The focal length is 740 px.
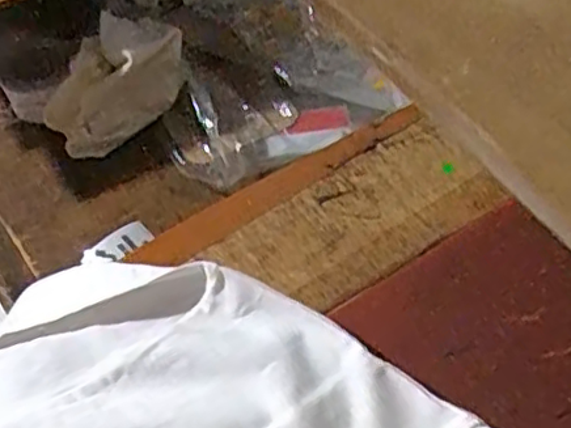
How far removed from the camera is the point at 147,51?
0.664 m

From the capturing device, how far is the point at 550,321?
0.411 metres

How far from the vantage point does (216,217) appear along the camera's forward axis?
0.473m

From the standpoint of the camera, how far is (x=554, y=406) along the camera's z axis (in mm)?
379

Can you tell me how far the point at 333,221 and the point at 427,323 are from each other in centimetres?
9.1

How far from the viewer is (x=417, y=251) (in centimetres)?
44.8

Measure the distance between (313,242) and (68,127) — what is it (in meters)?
0.330

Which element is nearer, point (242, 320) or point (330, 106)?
point (242, 320)

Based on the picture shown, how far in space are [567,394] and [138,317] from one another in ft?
0.768

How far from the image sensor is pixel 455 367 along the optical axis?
0.396 metres

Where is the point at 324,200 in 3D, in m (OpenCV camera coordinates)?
(0.025, -0.008, 0.475)

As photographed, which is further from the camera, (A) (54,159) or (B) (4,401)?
(A) (54,159)

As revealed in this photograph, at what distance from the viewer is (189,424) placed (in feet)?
1.212

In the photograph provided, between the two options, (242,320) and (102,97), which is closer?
(242,320)

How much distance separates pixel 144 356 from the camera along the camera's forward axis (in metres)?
0.398

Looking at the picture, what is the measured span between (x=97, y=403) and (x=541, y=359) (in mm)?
238

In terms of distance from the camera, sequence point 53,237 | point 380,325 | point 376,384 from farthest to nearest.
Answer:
point 53,237 → point 380,325 → point 376,384

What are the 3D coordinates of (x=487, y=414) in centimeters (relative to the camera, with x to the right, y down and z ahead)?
(10.4, 10.3, 37.9)

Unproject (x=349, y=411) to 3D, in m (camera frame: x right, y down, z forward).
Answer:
(0.032, 0.100, 0.372)

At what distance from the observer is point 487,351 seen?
40.3 centimetres

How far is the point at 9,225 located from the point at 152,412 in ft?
1.140

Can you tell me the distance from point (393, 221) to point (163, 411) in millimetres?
186

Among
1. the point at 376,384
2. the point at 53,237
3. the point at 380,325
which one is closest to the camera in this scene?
the point at 376,384
